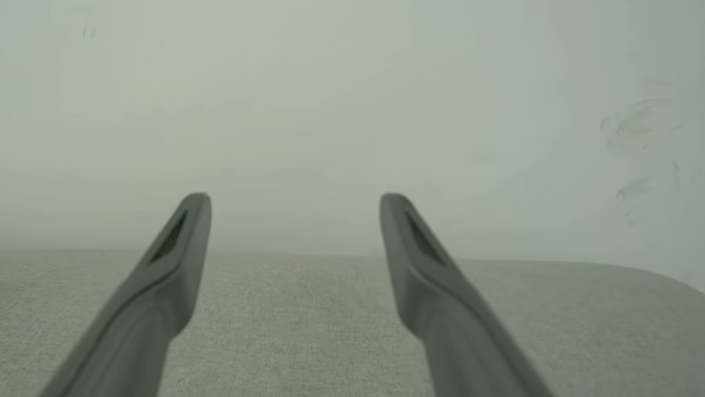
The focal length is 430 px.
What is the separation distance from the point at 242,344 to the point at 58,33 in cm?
51.5

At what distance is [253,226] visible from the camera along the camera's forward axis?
64.0 cm

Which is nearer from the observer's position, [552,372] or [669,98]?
[552,372]

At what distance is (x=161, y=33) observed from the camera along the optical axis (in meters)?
0.538

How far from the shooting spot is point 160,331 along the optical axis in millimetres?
74

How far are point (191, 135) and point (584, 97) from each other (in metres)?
0.531

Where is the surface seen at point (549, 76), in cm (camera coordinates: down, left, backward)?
(-15.8, -25.0, -57.8)

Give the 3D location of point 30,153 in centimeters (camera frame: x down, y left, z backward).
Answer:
(-7.0, 49.7, -59.0)

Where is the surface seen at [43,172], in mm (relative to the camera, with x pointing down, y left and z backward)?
(-40, 483, -601)

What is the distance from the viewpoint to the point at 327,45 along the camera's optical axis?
0.552 m

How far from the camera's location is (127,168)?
60.2cm

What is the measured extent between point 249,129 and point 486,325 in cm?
55.3

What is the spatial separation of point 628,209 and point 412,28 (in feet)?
1.298

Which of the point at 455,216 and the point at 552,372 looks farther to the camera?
the point at 455,216

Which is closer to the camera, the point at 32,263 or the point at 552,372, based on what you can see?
the point at 552,372

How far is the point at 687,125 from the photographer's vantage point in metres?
0.606

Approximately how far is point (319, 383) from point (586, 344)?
213 mm

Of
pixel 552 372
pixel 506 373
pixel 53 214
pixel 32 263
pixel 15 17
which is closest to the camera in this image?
pixel 506 373

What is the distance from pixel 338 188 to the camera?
0.622m

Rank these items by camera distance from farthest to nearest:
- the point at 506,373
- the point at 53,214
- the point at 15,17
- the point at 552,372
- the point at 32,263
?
the point at 53,214 > the point at 15,17 > the point at 32,263 > the point at 552,372 > the point at 506,373

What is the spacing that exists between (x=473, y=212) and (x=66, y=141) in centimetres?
61.3

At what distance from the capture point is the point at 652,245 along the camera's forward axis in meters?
0.666

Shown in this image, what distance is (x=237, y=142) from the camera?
0.593 m
